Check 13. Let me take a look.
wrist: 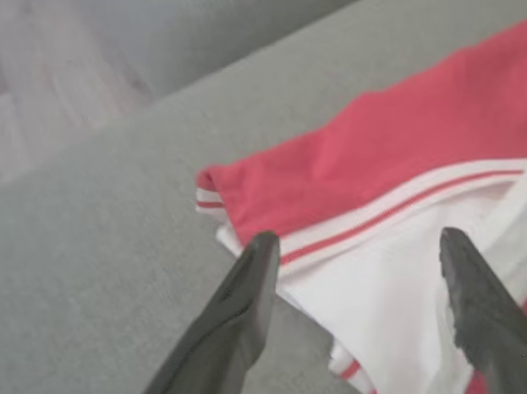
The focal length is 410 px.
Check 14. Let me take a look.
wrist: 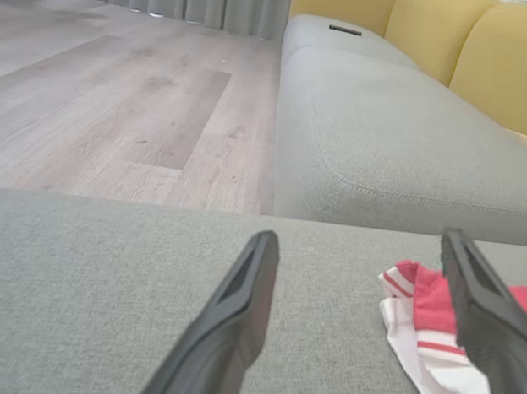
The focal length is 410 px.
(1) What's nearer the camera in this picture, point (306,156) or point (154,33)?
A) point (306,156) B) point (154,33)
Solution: A
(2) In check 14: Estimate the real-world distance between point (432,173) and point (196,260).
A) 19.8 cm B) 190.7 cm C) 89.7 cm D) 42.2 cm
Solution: D
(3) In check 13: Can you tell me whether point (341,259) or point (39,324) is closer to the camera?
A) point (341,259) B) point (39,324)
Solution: A
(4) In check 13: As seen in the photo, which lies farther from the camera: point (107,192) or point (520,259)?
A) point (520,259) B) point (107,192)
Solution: B
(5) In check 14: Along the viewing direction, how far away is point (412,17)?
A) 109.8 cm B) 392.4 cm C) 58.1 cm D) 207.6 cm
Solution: D
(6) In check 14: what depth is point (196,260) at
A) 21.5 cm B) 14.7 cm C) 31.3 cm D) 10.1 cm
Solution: C
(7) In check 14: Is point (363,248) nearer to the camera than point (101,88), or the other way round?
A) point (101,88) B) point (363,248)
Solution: B
